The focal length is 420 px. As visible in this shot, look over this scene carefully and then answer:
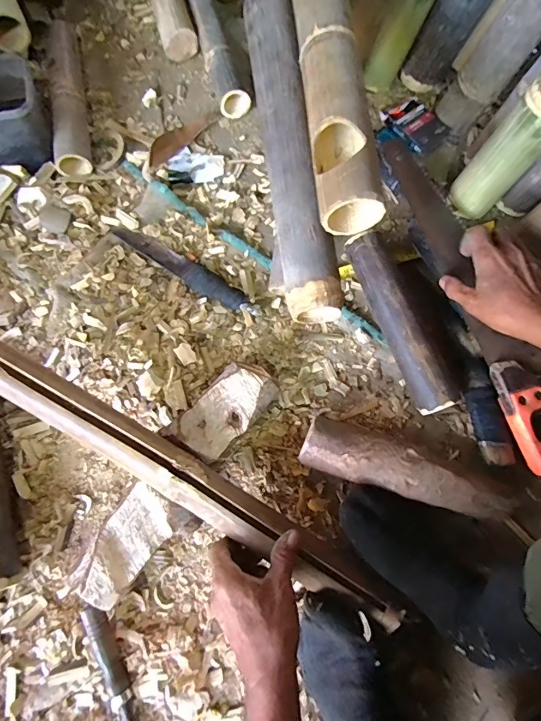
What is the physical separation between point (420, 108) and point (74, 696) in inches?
36.90

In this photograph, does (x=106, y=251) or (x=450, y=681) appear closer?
(x=450, y=681)

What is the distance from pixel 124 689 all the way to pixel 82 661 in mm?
57

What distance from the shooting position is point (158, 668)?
1.579 ft

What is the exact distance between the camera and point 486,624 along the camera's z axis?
37.8 centimetres

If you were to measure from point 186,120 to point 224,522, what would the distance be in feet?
2.115

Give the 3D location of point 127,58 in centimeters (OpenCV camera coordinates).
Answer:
(-25.7, -54.3, 75.3)

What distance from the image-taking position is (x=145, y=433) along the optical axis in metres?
0.482

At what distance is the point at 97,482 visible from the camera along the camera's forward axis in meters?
0.554

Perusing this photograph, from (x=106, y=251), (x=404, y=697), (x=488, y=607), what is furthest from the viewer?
(x=106, y=251)

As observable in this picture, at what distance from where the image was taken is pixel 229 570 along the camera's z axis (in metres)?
0.428

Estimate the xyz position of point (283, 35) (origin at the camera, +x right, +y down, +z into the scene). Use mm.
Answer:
(14, -363, 466)

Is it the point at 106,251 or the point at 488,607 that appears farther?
the point at 106,251

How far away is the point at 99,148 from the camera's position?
690mm

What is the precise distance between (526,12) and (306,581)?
74.1 cm

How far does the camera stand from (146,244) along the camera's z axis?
63.8cm

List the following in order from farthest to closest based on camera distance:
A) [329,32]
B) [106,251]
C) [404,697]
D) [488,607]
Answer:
[106,251]
[404,697]
[329,32]
[488,607]

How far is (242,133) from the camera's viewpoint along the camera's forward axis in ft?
2.314

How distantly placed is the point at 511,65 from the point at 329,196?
42.3 centimetres

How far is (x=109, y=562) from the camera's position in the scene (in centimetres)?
48.1

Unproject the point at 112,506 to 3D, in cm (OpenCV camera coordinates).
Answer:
(-20.6, 19.1, 54.5)

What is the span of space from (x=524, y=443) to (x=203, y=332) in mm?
447
